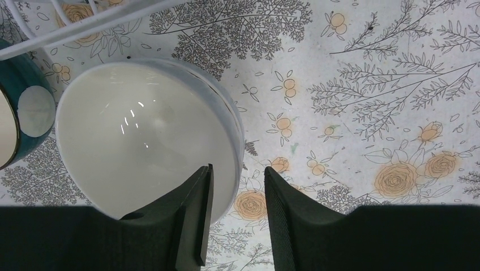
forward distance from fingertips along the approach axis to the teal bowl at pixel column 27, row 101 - 5.5 cm.
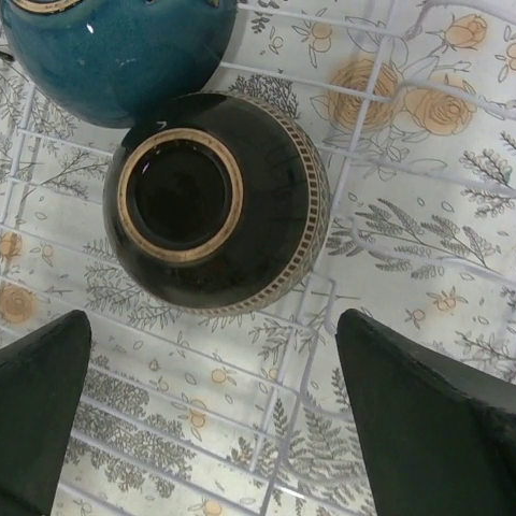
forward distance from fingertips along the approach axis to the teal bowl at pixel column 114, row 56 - 11.8 cm.
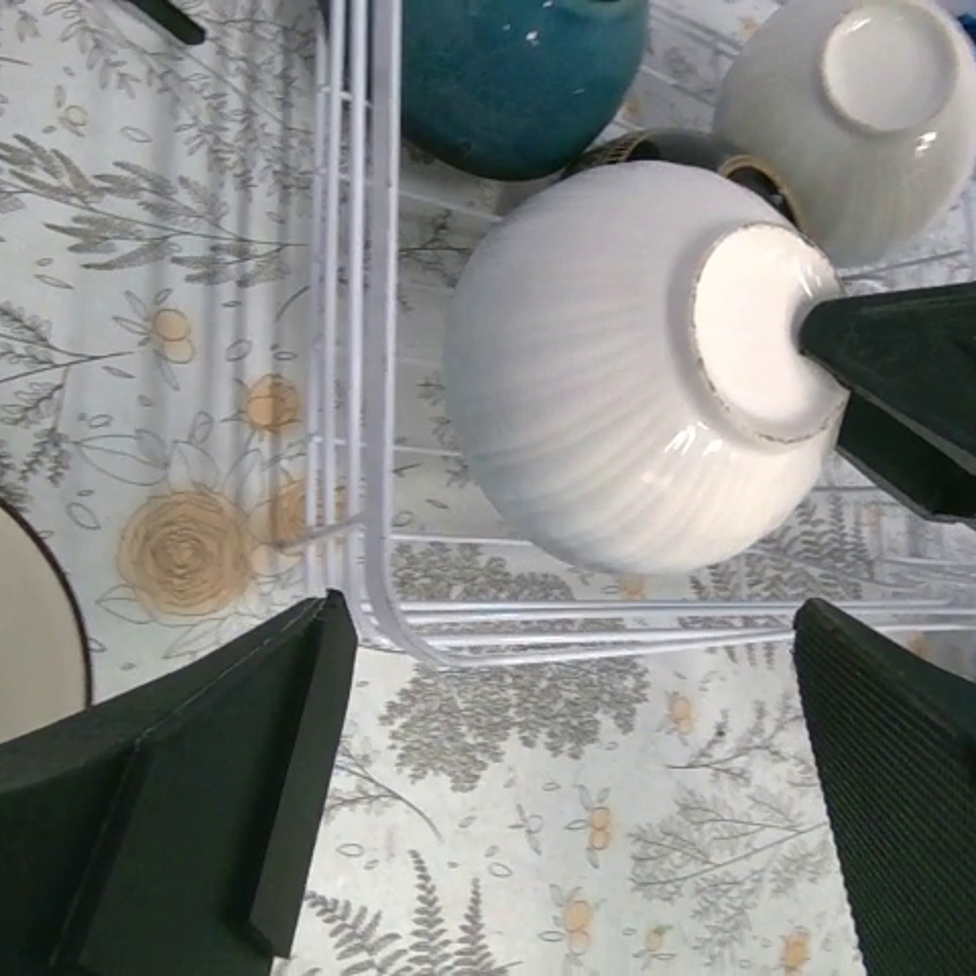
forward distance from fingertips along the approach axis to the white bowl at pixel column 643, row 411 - 6.2 cm.
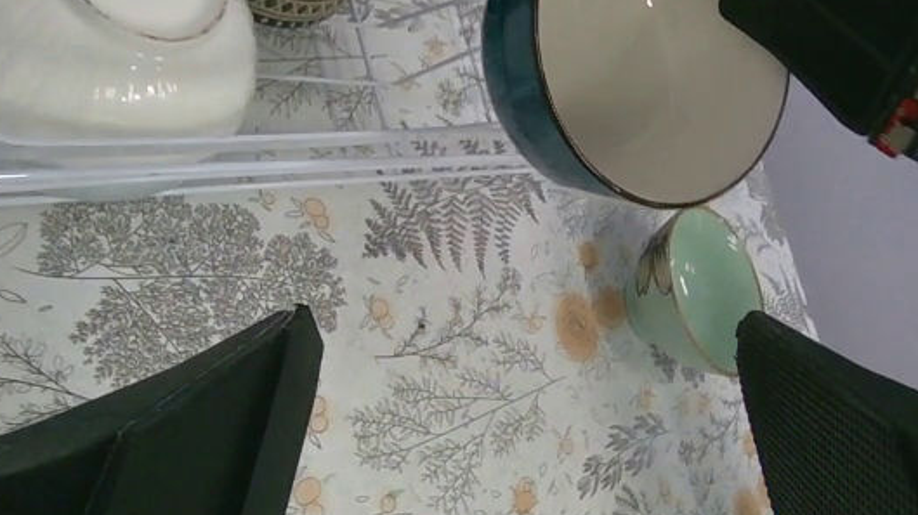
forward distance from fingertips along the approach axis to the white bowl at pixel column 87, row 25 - 11.0 cm.
